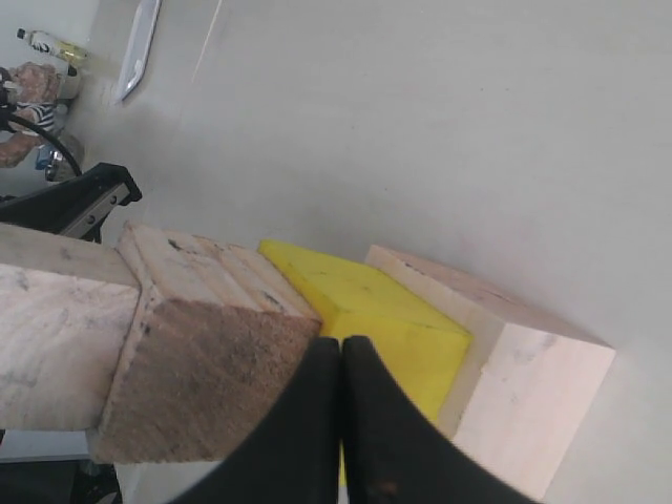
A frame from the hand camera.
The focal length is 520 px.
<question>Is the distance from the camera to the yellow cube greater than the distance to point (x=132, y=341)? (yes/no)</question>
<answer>Yes.</answer>
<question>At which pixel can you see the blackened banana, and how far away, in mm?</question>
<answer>I'd need a view that shows the blackened banana, and this one doesn't.</answer>
